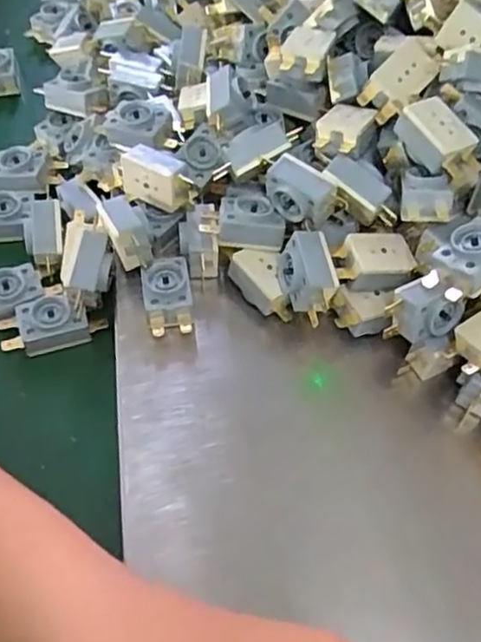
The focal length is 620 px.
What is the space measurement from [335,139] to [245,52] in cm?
12.7

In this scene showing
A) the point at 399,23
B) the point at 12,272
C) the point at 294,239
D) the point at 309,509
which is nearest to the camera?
the point at 309,509

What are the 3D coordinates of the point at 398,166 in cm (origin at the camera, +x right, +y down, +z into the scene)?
(9.1, -8.9, 35.3)

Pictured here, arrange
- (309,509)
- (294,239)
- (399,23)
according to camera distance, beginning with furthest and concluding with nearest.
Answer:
(399,23) → (294,239) → (309,509)

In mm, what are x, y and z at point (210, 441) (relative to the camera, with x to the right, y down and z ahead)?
(-15, 60, 315)

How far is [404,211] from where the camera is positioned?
32.7 centimetres

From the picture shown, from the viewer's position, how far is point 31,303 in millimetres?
361

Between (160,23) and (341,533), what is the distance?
395 millimetres

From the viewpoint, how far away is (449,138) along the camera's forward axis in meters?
0.321

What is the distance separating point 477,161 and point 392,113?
56mm

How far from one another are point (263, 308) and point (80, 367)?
0.358 ft

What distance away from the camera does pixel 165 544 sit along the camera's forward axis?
0.286m

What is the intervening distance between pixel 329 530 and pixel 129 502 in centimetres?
9.5

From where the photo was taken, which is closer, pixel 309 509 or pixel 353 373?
pixel 309 509

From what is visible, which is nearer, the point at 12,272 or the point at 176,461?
the point at 176,461

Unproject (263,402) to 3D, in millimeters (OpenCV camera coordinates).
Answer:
(12, 43, 331)

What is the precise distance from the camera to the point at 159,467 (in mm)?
306

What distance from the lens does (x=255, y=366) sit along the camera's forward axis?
13.48 inches

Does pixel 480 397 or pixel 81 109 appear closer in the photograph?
pixel 480 397

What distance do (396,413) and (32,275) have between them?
0.748 feet

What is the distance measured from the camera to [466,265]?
0.983 feet

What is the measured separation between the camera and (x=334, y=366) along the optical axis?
1.178 feet

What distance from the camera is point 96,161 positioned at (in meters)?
0.398
